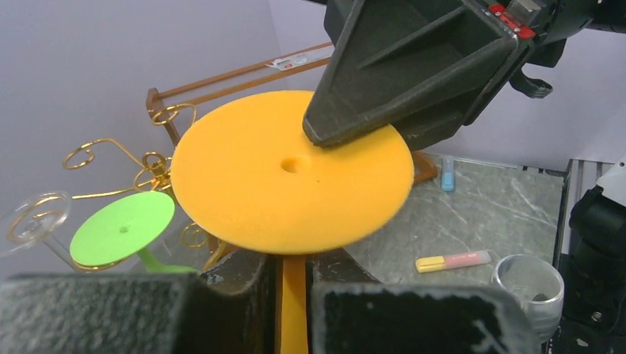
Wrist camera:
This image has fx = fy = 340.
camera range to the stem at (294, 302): 9.3 cm.
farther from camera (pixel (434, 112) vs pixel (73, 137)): Pixel (73, 137).
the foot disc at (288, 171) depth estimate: 11.0 cm.
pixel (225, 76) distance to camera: 64.6 cm.
